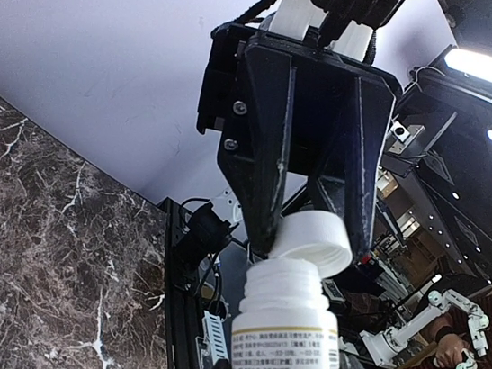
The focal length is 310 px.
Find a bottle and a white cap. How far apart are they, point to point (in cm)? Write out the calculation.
Bottle: at (284, 331), depth ≈ 7.8 cm
White cap: at (312, 237), depth ≈ 9.3 cm
Difference in the image plane ≈ 2.6 cm
Depth difference = 9.3 − 7.8 = 1.5 cm
Distance = √(difference in the image plane² + depth difference²) = √(2.6² + 1.5²) = 3.0 cm
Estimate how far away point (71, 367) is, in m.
0.269
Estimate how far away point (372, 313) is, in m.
3.511
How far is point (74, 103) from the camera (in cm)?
57.6
